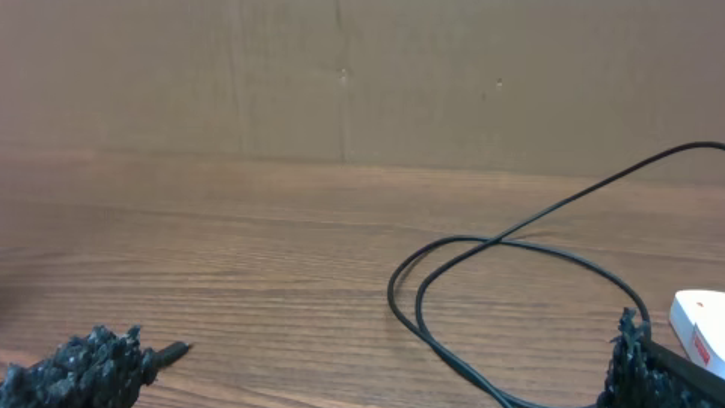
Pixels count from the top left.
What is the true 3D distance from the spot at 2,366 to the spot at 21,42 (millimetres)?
~533 mm
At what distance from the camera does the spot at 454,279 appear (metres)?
About 0.427 m.
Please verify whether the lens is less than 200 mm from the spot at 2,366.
Nope
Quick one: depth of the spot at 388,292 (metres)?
About 0.410 m from the camera.
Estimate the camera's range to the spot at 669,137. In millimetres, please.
It's about 557 mm away.
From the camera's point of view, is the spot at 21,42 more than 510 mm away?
Yep
